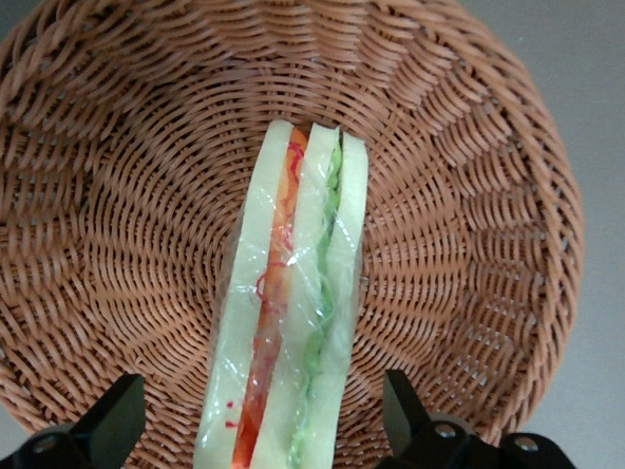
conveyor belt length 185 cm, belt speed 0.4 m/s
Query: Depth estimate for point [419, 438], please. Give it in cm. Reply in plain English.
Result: 10.2 centimeters, roughly.
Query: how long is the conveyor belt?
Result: 185 cm
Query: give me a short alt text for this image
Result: A wrapped sandwich lies in a round woven basket, with two gripper fingers at the bottom edge.
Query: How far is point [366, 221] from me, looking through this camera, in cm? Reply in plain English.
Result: 22.2 centimeters or so.
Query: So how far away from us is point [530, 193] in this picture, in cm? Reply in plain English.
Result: Roughly 18.2 centimeters from the viewpoint.
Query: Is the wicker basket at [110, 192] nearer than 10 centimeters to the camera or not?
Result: no
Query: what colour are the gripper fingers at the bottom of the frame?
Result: The gripper fingers are black.
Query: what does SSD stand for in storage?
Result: Solid-state drive
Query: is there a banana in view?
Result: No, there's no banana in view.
